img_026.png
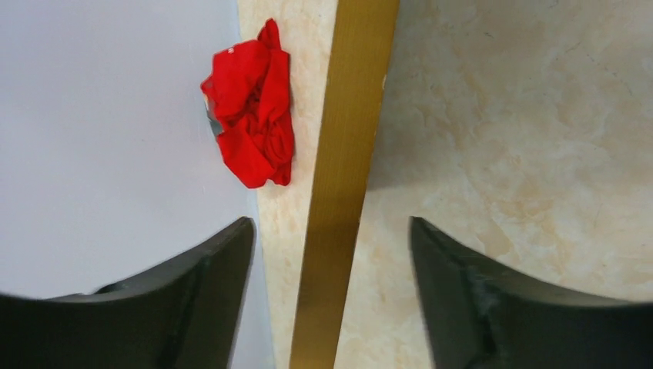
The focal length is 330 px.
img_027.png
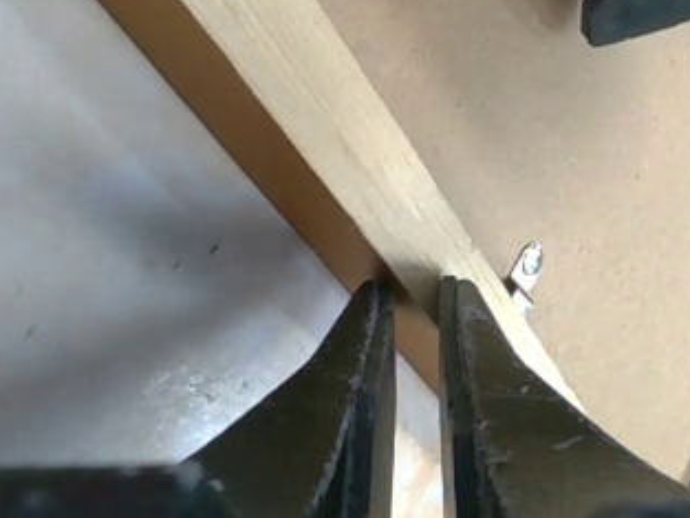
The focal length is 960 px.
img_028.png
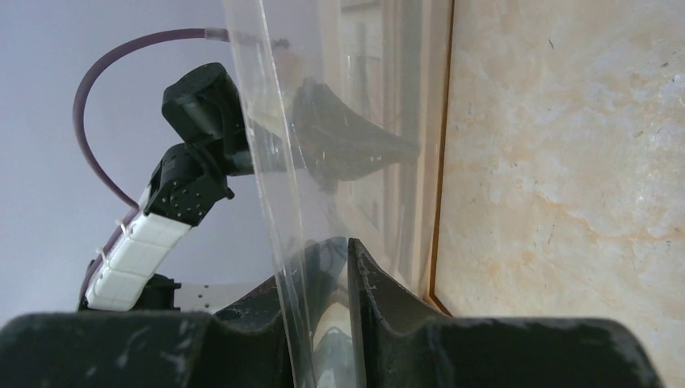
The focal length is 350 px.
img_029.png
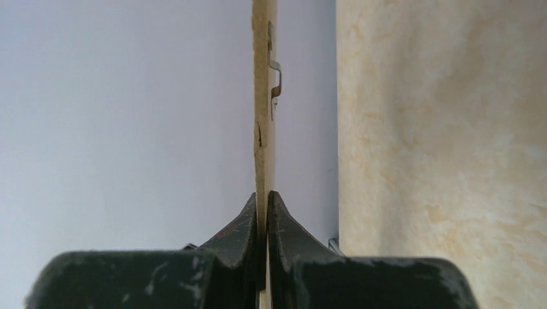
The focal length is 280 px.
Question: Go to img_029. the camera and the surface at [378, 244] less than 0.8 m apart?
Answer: yes

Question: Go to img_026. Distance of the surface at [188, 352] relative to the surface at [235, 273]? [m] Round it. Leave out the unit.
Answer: 0.04

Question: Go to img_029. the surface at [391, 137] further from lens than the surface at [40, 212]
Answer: no

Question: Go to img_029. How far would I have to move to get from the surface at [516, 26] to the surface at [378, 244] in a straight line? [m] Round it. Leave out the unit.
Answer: 0.42

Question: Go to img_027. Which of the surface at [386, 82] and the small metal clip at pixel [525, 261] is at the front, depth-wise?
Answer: surface at [386, 82]

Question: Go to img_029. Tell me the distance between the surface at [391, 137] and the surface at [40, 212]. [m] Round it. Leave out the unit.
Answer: 0.79

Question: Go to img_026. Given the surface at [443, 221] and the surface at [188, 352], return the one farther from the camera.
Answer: surface at [443, 221]

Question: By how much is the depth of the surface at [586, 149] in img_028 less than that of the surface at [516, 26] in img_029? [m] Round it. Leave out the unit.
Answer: 0.07

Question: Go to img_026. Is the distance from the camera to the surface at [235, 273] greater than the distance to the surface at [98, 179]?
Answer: no

